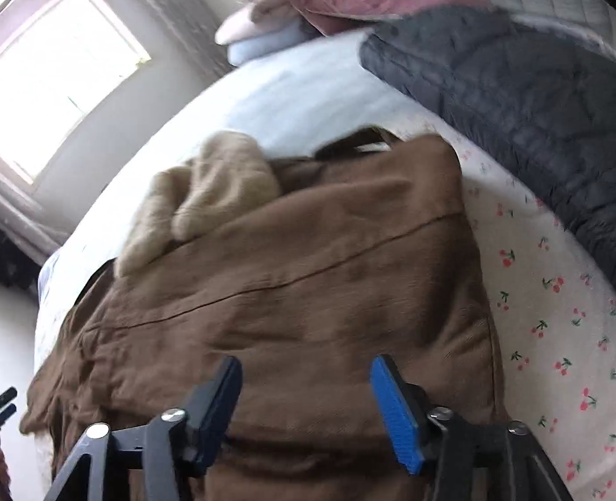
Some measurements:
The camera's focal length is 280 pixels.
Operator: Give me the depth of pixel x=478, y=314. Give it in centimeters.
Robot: 12.5 cm.
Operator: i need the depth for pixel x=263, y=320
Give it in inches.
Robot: 7.7 in.
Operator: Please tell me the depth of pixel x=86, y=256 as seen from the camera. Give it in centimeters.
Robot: 60.7 cm.
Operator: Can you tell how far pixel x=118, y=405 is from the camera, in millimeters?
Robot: 199 mm.
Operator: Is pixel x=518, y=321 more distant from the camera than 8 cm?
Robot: Yes.
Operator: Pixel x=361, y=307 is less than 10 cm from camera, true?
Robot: No.
